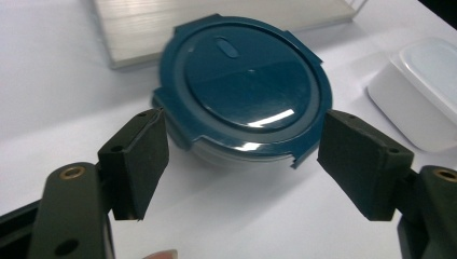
the dark blue lid real width (cm) ... 14.1
estimated depth of the white container (cm) ... 25.5
distance from camera to the dark blue lid (cm) ... 18.0
